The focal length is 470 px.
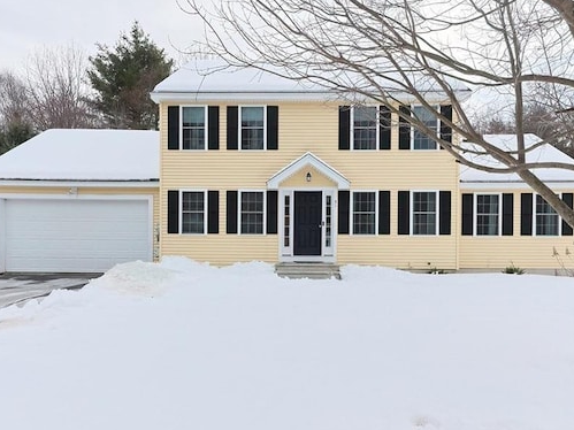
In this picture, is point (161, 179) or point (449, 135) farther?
point (161, 179)

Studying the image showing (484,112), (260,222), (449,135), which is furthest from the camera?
(260,222)

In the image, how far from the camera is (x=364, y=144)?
13.4 meters

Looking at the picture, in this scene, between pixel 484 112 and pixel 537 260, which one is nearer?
pixel 484 112

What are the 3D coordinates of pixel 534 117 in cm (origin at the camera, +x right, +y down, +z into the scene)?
(284, -112, 524)

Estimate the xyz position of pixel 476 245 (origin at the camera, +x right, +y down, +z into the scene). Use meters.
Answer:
(5.69, 0.91, 13.77)

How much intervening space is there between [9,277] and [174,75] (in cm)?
761

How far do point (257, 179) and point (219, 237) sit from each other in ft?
6.50

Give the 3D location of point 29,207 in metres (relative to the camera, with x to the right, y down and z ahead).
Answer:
(-8.03, -0.24, 14.78)

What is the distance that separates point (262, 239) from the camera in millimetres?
13328

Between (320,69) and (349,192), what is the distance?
8.91 meters

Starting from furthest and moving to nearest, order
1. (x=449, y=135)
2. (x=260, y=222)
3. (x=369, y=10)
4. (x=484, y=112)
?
1. (x=260, y=222)
2. (x=449, y=135)
3. (x=484, y=112)
4. (x=369, y=10)

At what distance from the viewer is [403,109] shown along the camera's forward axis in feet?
19.0

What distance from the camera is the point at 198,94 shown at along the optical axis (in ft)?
43.0

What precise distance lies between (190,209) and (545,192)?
10600mm

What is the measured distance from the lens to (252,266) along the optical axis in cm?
1272

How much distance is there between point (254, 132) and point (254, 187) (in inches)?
63.4

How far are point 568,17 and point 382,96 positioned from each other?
166 centimetres

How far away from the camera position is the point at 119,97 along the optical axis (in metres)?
25.2

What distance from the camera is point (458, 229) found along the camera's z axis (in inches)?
522

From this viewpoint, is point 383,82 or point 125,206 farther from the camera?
point 125,206

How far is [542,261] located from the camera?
1357 cm

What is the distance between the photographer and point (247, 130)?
44.3 ft
